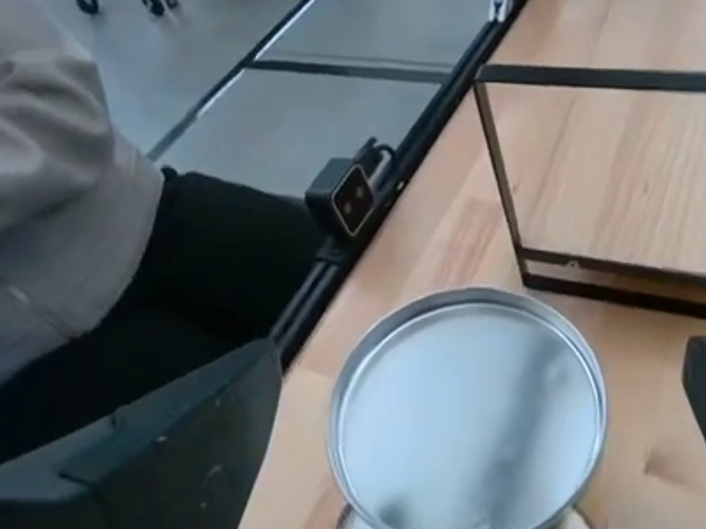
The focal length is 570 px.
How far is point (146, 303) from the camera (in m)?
0.533
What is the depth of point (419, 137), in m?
0.520
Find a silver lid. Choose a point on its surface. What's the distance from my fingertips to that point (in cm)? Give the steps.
Where the fingertips would meet: pixel (494, 364), depth ≈ 10.9 cm
Silver lid: pixel (466, 430), depth ≈ 13.5 cm
Forward = object depth - fingertip depth = 13.5 - 10.9 = 2.6 cm
Right of the fingertips ≈ -0.4 cm
Down from the fingertips ≈ 2.0 cm
Total distance = sqrt(forward^2 + right^2 + down^2) = sqrt(2.6^2 + (-0.4)^2 + 2.0^2) = 3.3 cm
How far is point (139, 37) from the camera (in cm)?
299.2
